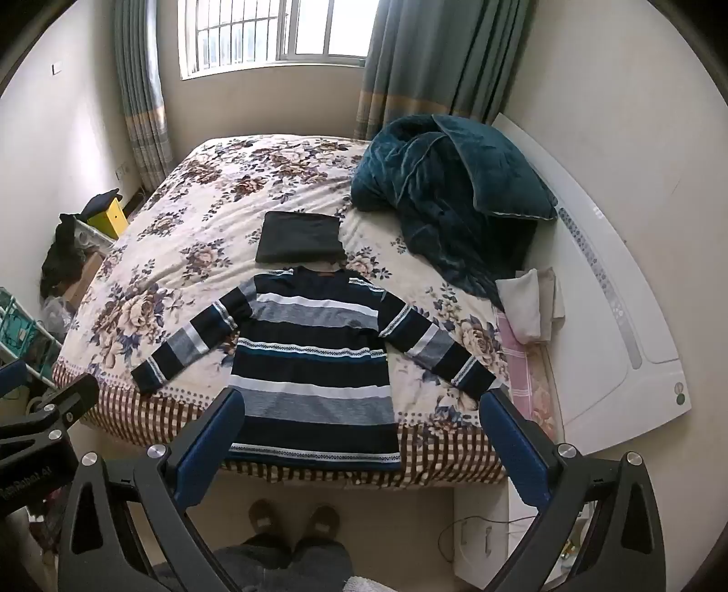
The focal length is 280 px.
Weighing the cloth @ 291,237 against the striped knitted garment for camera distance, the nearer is the striped knitted garment.
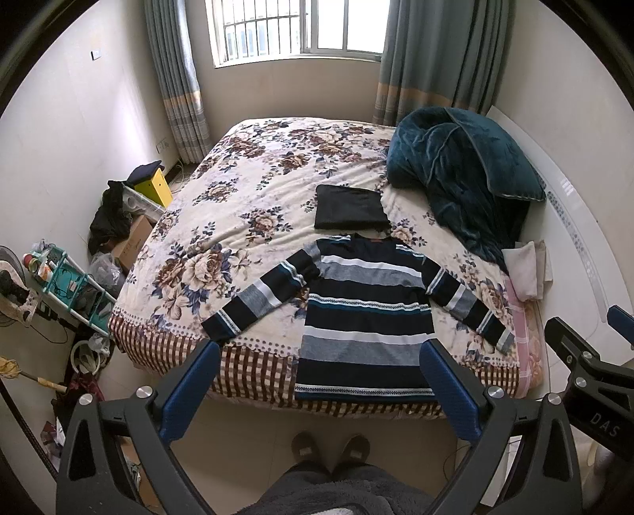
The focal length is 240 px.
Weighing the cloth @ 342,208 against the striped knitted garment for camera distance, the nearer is the striped knitted garment.
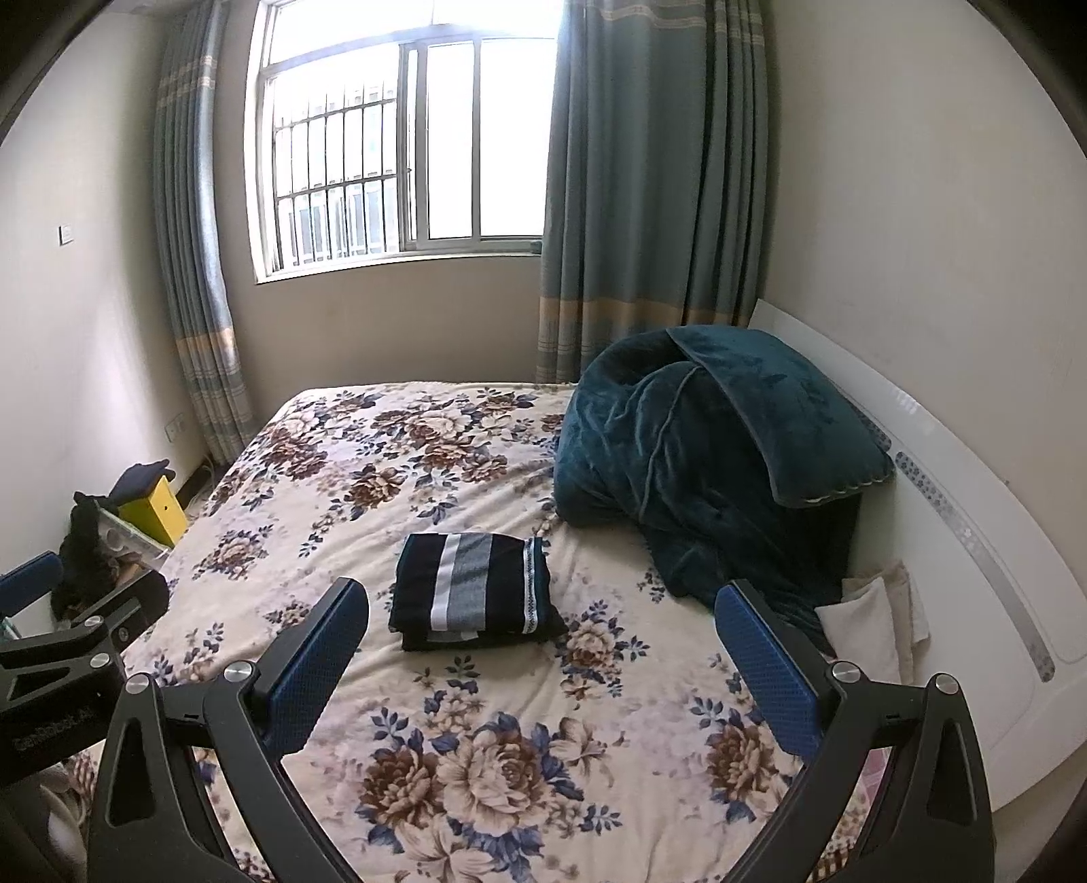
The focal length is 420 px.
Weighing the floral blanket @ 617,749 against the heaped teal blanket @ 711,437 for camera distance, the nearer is the floral blanket.
